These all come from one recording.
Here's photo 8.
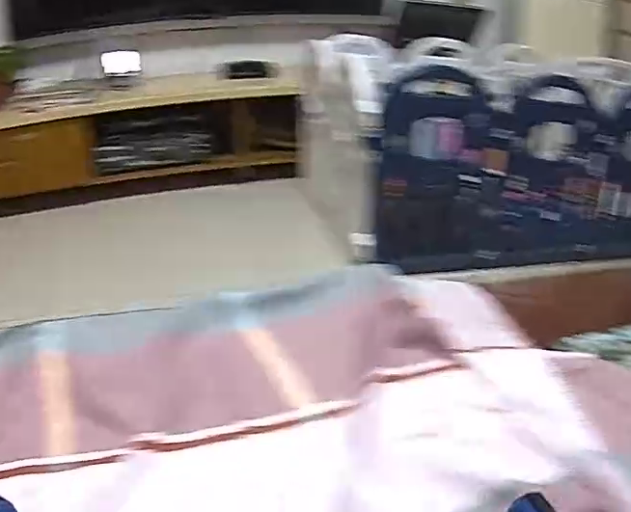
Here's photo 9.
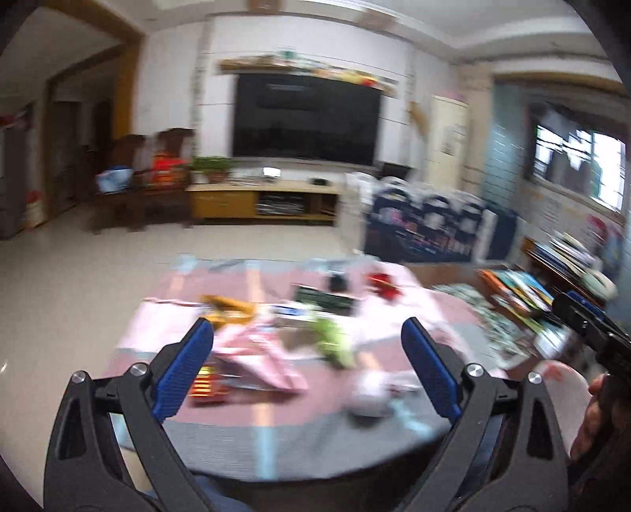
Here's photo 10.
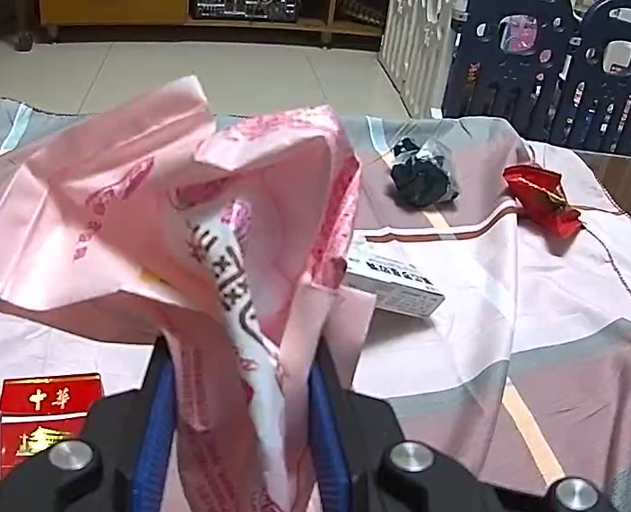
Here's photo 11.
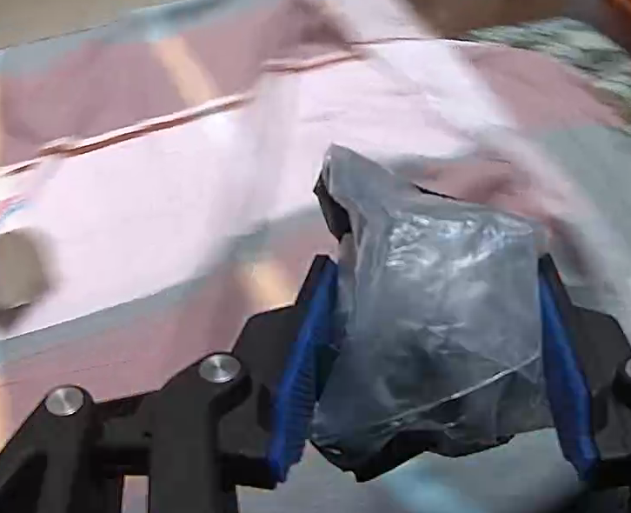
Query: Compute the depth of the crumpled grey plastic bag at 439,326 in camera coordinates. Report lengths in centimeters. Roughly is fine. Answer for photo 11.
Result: The crumpled grey plastic bag at 439,326 sits about 10 centimetres away.
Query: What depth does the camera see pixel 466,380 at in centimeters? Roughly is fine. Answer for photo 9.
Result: Maybe 6 centimetres.
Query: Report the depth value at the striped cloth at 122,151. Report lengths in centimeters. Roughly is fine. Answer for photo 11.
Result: 38 centimetres or so.
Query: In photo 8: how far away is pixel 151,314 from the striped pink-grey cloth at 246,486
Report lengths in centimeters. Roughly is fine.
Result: Close to 24 centimetres.
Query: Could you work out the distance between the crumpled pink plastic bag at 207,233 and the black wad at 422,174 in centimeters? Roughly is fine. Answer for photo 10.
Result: ~39 centimetres
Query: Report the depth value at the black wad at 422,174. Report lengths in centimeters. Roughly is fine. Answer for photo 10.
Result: Depth: 47 centimetres.
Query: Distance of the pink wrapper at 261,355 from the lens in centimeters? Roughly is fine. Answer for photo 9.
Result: Around 31 centimetres.
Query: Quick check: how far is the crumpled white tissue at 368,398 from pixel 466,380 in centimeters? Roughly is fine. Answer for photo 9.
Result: Best guess: 23 centimetres.
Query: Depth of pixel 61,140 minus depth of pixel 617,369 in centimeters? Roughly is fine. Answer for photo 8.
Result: About 152 centimetres further away.
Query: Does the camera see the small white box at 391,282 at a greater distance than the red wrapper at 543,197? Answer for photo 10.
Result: no
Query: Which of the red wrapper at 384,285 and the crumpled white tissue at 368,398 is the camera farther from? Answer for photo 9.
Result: The red wrapper sits farther back.
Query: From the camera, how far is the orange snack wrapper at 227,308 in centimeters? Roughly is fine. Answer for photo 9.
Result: Looks like 37 centimetres.
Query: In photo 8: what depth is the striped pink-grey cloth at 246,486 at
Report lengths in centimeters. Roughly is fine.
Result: 38 centimetres from the camera.
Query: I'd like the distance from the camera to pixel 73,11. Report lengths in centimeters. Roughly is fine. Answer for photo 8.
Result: It's roughly 220 centimetres from the lens.
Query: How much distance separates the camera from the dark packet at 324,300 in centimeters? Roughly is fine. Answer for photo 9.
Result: 49 centimetres from the camera.
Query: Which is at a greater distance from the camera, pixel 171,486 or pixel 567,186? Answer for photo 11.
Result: That's pixel 567,186.
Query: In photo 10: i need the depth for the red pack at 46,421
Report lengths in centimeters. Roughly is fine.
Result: About 25 centimetres.
